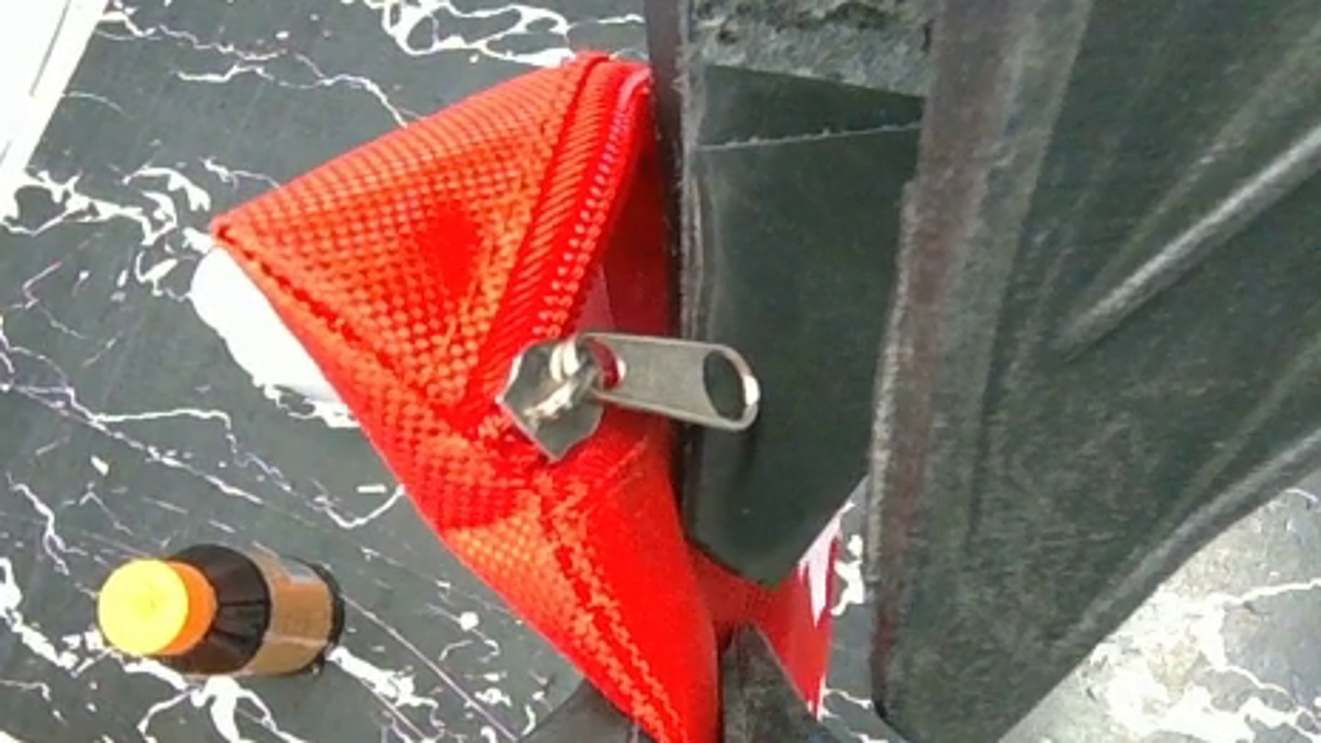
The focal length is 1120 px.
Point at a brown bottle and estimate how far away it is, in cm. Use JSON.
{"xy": [217, 610], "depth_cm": 35.1}
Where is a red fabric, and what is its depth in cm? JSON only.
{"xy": [496, 226], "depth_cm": 9.1}
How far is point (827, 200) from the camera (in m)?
0.10
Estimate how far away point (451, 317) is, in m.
0.09
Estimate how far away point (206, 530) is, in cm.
43.8
